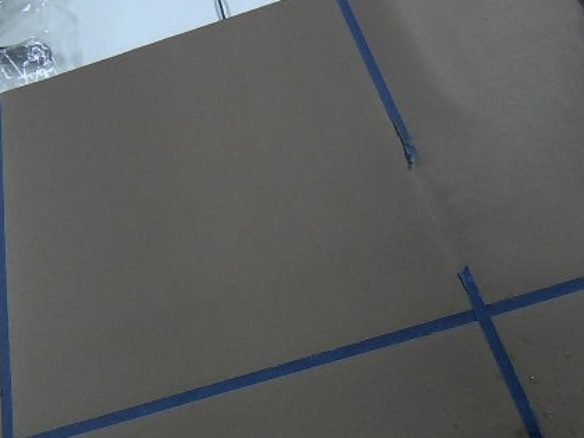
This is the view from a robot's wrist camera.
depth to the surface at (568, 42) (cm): 63
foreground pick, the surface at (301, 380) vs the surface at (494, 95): surface at (301, 380)
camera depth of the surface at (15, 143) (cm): 67
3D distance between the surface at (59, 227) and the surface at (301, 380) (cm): 28
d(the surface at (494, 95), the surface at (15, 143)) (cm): 48
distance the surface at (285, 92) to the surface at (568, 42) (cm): 27
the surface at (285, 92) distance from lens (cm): 65
